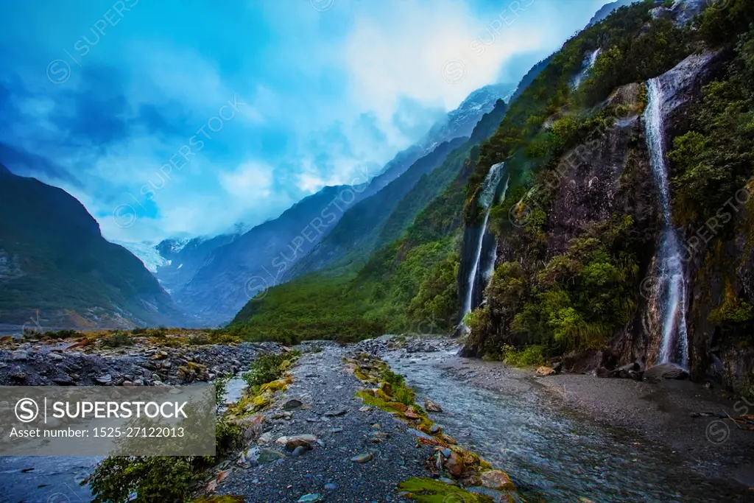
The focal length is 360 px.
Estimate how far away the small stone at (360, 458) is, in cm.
612.5
